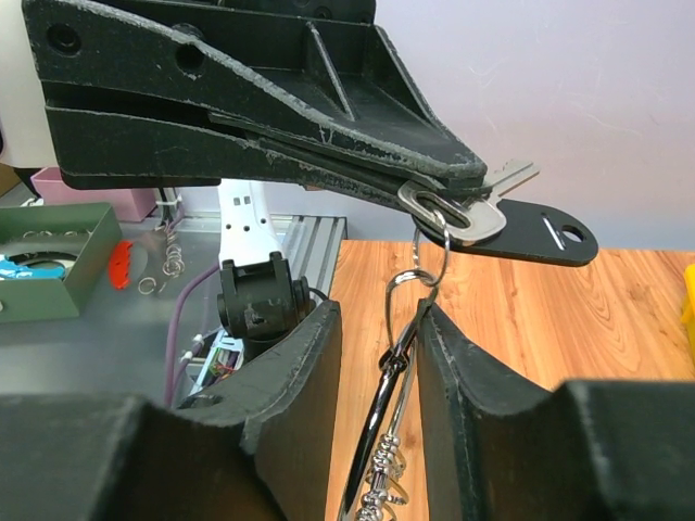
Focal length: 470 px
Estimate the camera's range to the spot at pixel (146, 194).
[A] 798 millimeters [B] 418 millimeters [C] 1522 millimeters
[A] 798 millimeters
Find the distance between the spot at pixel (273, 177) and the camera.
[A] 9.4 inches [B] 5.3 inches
[B] 5.3 inches
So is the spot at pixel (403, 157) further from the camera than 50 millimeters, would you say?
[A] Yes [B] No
[A] Yes
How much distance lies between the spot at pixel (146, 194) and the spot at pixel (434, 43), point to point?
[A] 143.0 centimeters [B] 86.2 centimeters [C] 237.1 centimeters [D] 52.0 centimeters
[D] 52.0 centimeters
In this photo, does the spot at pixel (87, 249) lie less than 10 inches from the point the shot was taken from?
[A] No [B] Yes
[A] No
